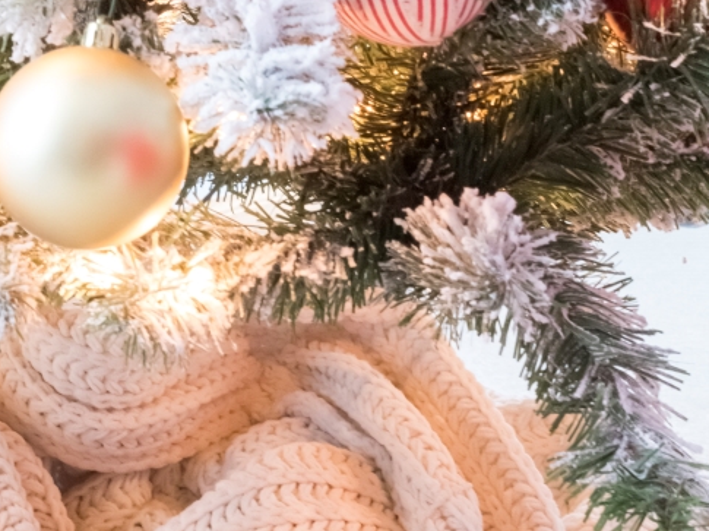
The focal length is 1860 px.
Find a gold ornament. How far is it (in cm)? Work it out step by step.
Position in the image: (86, 148)
Opposite edges: (5, 87), (168, 208)
Apparent size = √((168 − 5)² + (208 − 87)²) = 203 px
True size ≈ 7.1 cm
Distance = focal length × true size ÷ apparent size = 1860 × 7.1 ÷ 203 = 65.1 cm
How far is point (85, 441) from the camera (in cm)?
84.7
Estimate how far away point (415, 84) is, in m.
0.782
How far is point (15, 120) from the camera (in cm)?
64.2
